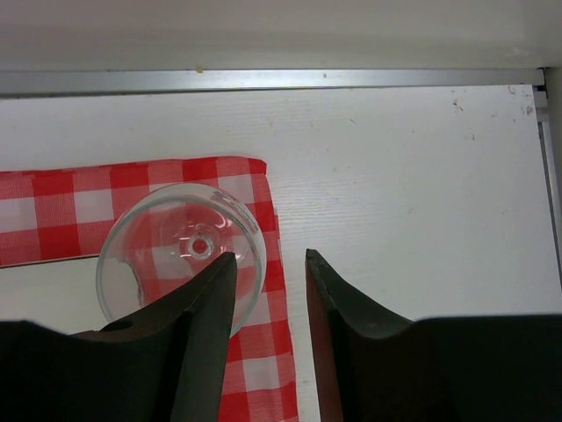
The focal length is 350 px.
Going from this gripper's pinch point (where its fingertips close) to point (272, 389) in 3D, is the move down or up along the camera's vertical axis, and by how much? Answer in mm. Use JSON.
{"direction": "down", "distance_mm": 140}

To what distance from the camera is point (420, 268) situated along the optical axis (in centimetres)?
38.2

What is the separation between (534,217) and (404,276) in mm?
191

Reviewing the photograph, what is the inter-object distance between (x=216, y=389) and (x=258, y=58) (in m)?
0.313

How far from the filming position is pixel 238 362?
1.032 feet

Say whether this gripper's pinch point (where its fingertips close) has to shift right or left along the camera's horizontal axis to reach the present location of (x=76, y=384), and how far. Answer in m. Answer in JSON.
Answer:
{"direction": "left", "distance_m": 0.020}

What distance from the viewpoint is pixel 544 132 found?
0.438m

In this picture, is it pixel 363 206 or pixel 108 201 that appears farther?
pixel 363 206

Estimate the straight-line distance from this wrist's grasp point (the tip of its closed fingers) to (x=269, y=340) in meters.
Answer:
0.196

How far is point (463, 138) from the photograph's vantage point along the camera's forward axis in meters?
0.406

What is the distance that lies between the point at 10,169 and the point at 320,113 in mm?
299

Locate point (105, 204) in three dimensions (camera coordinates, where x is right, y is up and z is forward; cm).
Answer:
(-15.9, 0.8, 31.1)

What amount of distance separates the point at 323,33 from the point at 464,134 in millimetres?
216

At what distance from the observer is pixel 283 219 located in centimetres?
35.3

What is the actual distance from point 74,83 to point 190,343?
1.115 feet

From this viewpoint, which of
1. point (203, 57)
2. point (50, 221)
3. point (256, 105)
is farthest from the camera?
point (256, 105)

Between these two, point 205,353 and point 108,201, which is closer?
point 205,353

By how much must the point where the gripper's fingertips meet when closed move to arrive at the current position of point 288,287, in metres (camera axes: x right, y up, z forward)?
(0.011, -0.055, 0.201)

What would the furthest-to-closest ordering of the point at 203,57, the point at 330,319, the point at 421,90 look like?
the point at 421,90, the point at 203,57, the point at 330,319

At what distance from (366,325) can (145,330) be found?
0.149 ft

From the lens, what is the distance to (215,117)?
347mm

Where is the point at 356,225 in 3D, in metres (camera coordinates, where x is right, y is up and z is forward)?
(0.079, -0.013, 0.370)

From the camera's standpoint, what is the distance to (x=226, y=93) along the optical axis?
1.154 feet

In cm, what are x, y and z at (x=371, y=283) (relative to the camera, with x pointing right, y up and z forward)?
(9.4, -7.4, 36.8)

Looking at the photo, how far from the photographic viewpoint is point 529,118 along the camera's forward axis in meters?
0.428

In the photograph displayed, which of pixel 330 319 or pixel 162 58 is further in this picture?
pixel 162 58

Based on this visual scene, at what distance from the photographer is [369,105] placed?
38.3cm
